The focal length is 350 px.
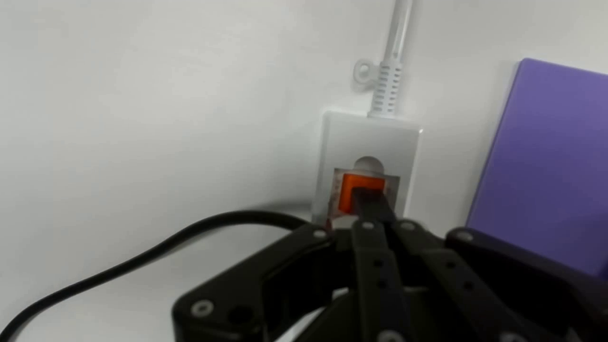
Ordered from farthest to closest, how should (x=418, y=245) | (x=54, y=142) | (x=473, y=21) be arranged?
(x=54, y=142), (x=473, y=21), (x=418, y=245)

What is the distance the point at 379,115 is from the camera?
0.20 meters

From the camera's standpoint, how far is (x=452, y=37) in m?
0.20

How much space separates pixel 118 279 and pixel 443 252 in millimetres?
218

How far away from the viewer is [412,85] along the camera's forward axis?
20.3 cm

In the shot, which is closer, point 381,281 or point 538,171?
point 381,281

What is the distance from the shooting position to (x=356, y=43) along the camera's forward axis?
0.649 ft

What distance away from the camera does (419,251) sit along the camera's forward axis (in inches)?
4.25

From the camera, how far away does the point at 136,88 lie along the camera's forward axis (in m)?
0.21

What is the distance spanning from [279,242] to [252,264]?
0.047 feet

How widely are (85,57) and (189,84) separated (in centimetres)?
6.3

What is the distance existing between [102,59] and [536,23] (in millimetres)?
248

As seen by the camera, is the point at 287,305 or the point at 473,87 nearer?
the point at 287,305

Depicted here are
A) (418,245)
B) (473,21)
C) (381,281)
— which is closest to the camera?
(381,281)

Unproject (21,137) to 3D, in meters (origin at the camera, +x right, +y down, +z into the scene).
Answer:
(-0.177, -0.022, 0.217)

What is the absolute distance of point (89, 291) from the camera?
0.24 m

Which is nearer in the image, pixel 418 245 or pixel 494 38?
pixel 418 245

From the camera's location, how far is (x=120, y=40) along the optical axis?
0.20 meters

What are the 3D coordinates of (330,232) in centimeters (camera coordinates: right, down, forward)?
(0.9, 2.1, 12.4)

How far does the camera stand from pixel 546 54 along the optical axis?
7.76 inches

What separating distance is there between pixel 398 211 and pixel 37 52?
0.23 m

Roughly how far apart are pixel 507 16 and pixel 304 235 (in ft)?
0.57

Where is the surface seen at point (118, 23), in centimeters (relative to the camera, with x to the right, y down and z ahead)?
(-10.8, -8.6, 20.0)
